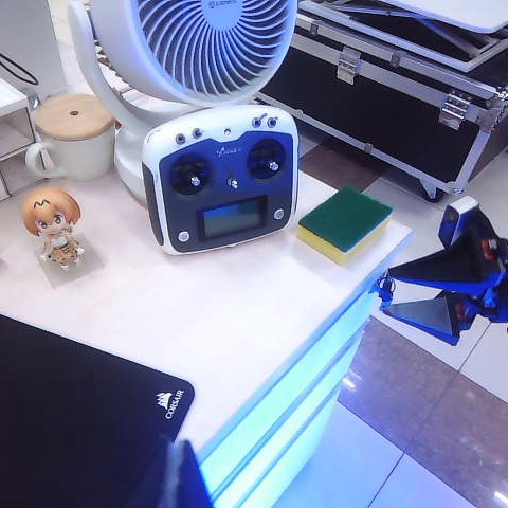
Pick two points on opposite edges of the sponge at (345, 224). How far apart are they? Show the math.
True size ~ 7.5 cm
Opposite edges: (325, 201), (364, 245)
Size in the image = sqrt((364 - 325)**2 + (245 - 201)**2) = 59 px
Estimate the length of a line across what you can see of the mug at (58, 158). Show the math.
True size ~ 11.3 cm
Opposite edges: (25, 163), (114, 151)
Size in the image = sqrt((114 - 25)**2 + (163 - 151)**2) = 90 px
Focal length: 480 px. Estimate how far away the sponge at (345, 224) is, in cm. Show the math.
Distance = focal length * true size / size in the image = 480 * 7.5 / 59 = 61.0 cm
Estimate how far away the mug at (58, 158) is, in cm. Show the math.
Distance = focal length * true size / size in the image = 480 * 11.3 / 90 = 60.3 cm
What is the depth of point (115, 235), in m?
0.60
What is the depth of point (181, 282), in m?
0.55
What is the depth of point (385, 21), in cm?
171.7
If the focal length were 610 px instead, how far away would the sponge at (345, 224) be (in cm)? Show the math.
Distance = focal length * true size / size in the image = 610 * 7.5 / 59 = 77.5 cm
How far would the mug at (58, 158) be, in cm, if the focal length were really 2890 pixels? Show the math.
Distance = focal length * true size / size in the image = 2890 * 11.3 / 90 = 362.9 cm
